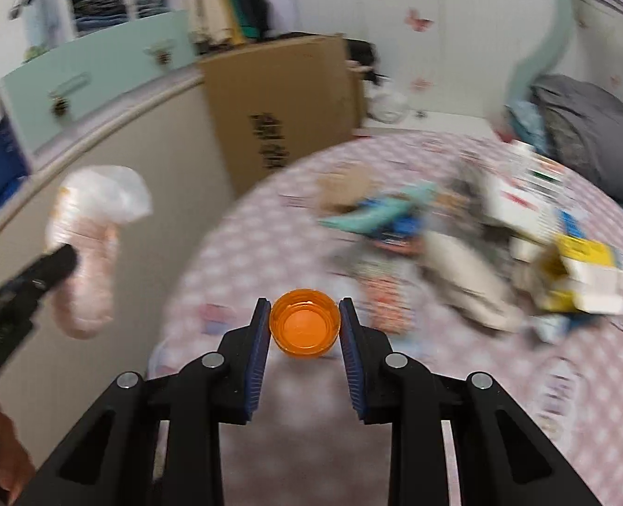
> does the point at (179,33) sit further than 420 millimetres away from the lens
Yep.
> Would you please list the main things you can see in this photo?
In view are a gripper, a small round orange object, a covered round table with a pile of assorted items, a large brown box, a pale green drawer front and a clear plastic-wrapped item on the left.
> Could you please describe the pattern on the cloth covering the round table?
The cloth has a pink and white checked pattern with some printed designs on it.
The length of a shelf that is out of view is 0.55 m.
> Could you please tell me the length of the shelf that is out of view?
The shelf that is out of view is 0.55 m long.
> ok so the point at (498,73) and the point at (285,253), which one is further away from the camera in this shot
The point at (498,73).
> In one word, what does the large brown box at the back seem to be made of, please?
Cardboard
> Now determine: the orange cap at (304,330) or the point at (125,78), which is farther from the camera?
The point at (125,78).
